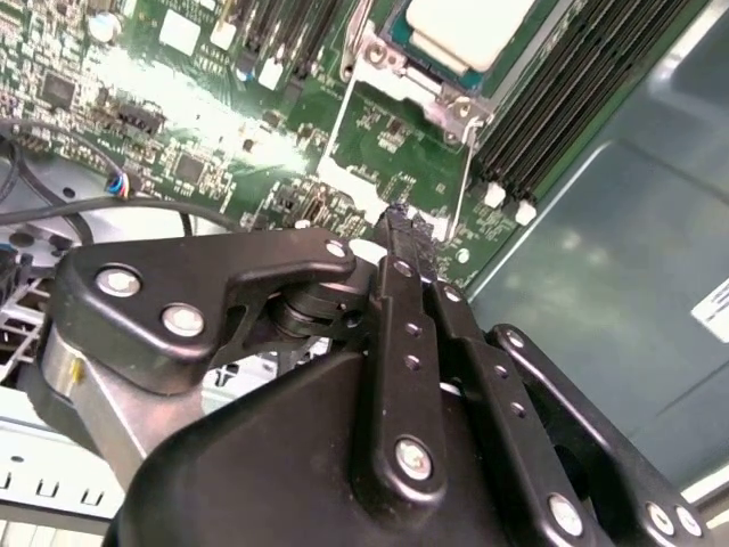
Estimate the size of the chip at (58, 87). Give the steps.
Real size: about 1.3 cm
Endpoints: (53, 107), (62, 77)
Size in the image = sqrt((62 - 53)^2 + (107 - 77)^2) = 31 px
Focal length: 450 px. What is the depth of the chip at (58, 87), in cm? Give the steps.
Depth = focal length * real size / size in the image = 450 * 1.3 / 31 = 18.9 cm
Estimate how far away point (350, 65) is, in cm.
19.2
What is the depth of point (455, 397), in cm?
9.2
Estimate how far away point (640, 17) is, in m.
0.191
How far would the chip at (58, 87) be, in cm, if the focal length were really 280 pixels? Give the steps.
Depth = focal length * real size / size in the image = 280 * 1.3 / 31 = 11.7 cm
